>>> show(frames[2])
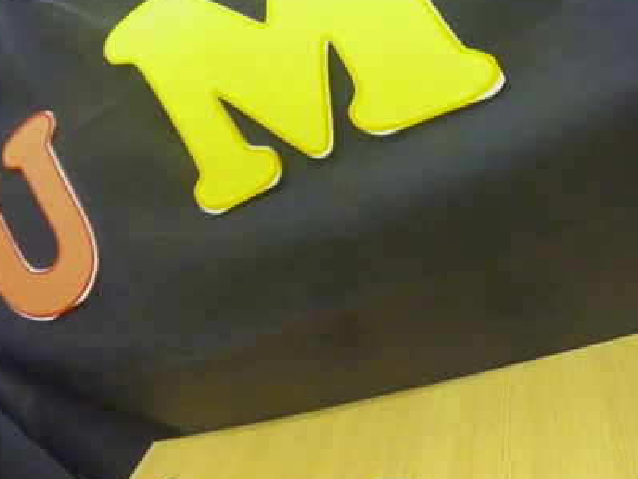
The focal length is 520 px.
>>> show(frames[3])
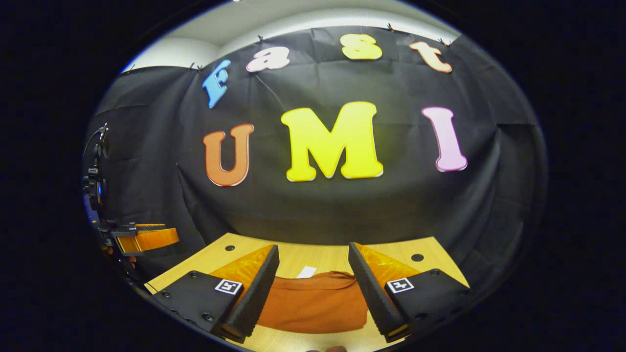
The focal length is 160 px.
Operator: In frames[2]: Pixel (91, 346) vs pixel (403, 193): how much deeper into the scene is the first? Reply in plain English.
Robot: Just about 20.9 cm.
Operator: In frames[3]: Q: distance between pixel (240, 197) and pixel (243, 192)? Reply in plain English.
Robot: It's about 3.3 cm.
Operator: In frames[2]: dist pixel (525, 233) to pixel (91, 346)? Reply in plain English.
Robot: Roughly 63.5 cm.
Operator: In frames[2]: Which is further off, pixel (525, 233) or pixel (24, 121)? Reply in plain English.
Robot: Pixel (24, 121).
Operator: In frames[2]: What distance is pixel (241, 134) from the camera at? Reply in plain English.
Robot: That's 55.1 cm.
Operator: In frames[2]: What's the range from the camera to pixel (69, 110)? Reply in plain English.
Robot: Pixel (69, 110) sits about 60.5 cm away.
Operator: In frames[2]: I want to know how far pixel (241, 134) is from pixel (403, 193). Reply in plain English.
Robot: About 19.2 cm, straight-line.
